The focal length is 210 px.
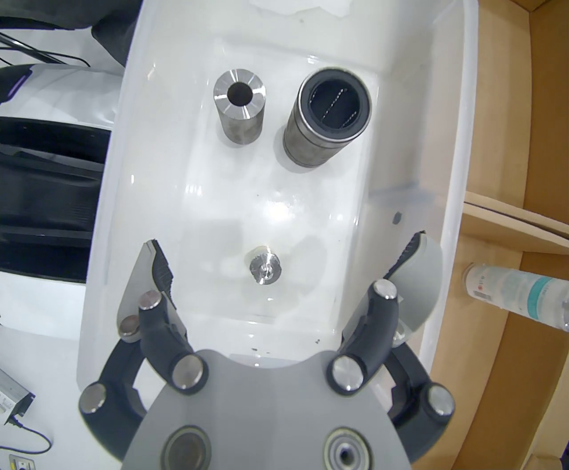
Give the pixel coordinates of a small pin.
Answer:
[265, 268]

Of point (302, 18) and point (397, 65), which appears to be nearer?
point (302, 18)

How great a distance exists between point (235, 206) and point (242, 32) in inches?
6.44

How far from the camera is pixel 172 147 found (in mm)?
182

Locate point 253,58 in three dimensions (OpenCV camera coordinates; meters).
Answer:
(-0.023, -0.164, 0.200)

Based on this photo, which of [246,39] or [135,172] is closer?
[135,172]

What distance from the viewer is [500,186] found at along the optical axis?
0.226 m

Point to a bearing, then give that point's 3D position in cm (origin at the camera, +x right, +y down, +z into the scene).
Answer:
(328, 116), at (4.3, -9.3, 17.4)

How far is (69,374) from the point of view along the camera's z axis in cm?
46.9

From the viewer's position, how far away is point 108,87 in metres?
0.403

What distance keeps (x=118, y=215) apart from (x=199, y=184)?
0.323ft

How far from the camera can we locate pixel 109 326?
0.107m

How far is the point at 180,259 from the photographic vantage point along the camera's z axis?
201 mm

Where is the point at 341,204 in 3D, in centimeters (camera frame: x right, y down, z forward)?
(6.4, -2.4, 21.2)

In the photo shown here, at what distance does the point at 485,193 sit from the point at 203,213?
30.9 centimetres

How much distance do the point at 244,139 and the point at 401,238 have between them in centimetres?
15.4

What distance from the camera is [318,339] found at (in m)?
0.216

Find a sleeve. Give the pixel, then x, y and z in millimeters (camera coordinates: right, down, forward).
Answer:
(239, 100), at (-29, -97, 160)

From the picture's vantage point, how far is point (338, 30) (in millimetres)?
172

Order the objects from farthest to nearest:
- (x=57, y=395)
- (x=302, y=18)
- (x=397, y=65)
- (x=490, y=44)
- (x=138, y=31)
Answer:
(x=57, y=395)
(x=490, y=44)
(x=397, y=65)
(x=302, y=18)
(x=138, y=31)
